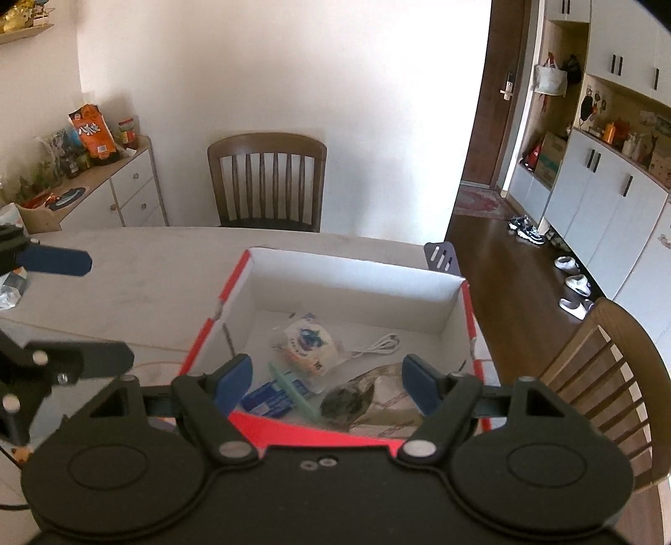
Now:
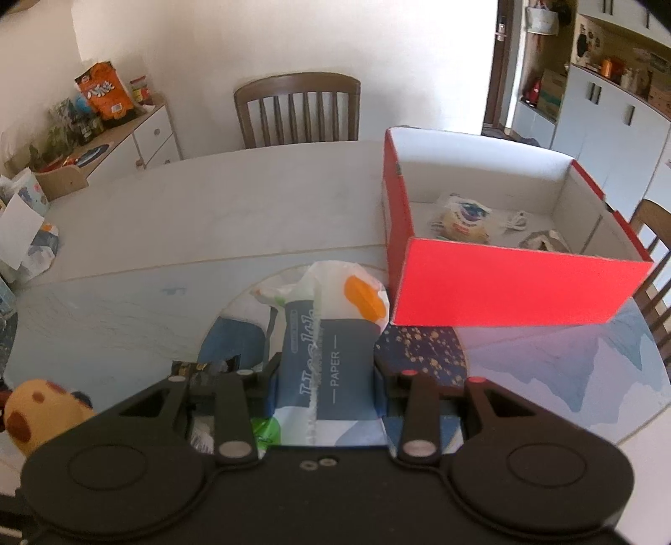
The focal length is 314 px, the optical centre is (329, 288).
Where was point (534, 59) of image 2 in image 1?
[538, 120]
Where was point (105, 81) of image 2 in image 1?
[92, 122]
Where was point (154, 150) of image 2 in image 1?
[131, 194]
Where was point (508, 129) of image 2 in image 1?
[505, 192]
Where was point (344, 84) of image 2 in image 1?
[312, 149]
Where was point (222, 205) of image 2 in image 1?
[135, 287]
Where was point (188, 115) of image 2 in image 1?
[169, 161]
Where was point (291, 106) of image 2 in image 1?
[262, 165]
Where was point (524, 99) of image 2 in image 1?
[524, 162]
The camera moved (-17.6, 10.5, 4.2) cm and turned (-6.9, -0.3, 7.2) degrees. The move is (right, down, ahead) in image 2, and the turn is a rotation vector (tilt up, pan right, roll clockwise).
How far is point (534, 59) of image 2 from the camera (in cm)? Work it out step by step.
Match in image 1: (538, 120)
Lens distortion: too large to triangulate
Depth ≈ 169.9 cm
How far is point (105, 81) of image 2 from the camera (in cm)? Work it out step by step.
Match in image 1: (92, 122)
Lens distortion: too large to triangulate
Depth ≈ 63.0 cm
